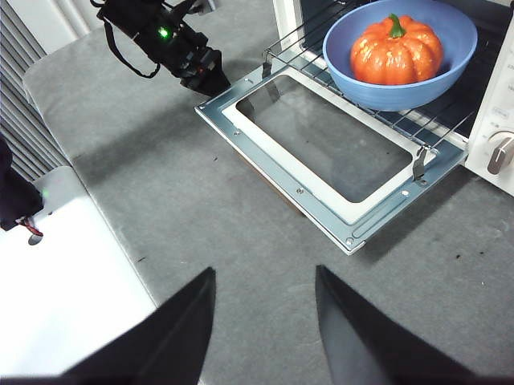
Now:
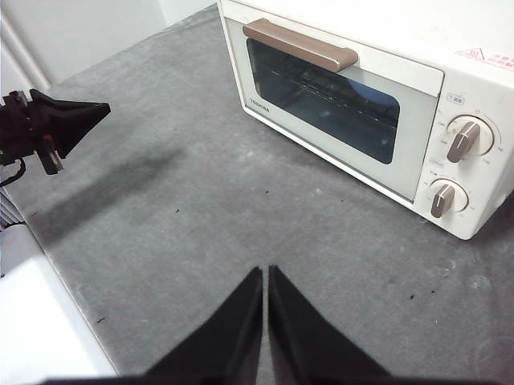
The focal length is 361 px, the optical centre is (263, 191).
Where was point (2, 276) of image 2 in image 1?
[50, 213]
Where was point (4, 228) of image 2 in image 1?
[49, 171]
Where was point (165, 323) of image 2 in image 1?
[202, 266]
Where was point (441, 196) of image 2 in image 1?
[502, 150]
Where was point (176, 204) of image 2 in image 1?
[214, 152]
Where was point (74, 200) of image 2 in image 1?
[115, 144]
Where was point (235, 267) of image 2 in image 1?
[272, 217]
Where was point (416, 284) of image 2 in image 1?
[463, 243]
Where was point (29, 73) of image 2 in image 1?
[70, 19]
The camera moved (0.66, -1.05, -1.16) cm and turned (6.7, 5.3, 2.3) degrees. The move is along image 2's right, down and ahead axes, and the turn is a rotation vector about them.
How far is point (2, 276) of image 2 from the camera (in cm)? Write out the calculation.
Match in image 1: (50, 213)
Lens distortion: small
Without the rotation = (50, 213) rotated by (-6.7, -5.3, -2.3) degrees = (0, 269)
Shift in y = 269 - 276 = -7 px, too small to triangulate
Estimated depth ≈ 45.4 cm
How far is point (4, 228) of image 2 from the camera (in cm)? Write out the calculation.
Match in image 1: (49, 171)
Lens distortion: small
Without the rotation = (49, 171) rotated by (-6.7, -5.3, -2.3) degrees = (1, 223)
Shift in y = 223 - 228 = -5 px, too small to triangulate
Estimated depth ≈ 50.8 cm
